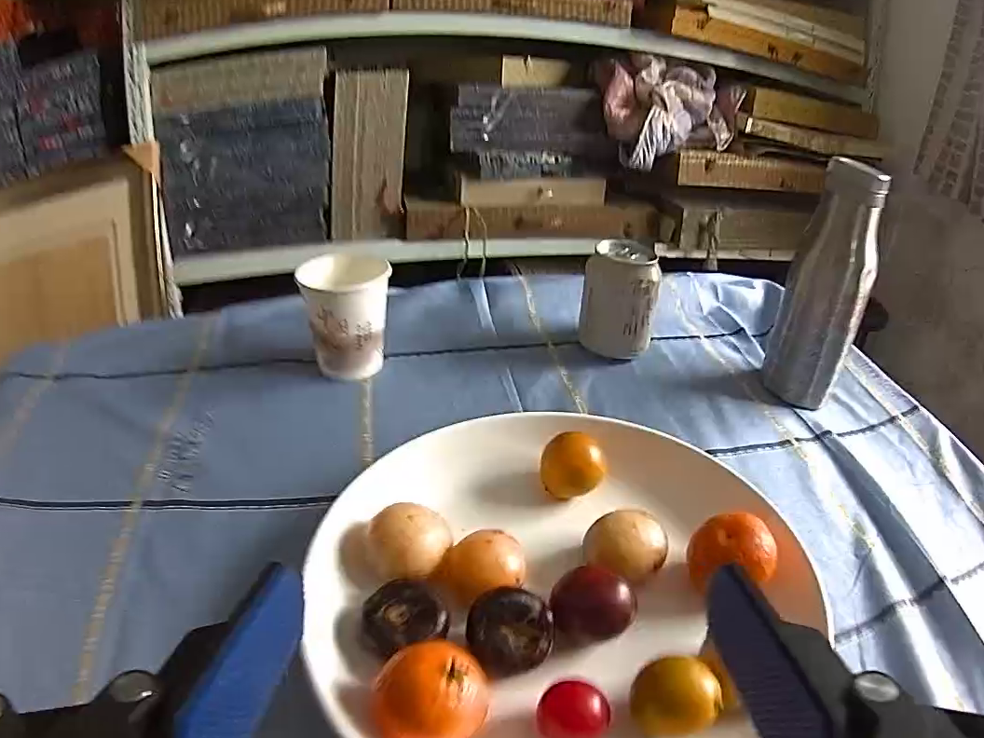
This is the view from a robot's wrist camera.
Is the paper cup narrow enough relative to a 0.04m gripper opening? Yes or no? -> No.
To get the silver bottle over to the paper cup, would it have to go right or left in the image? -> left
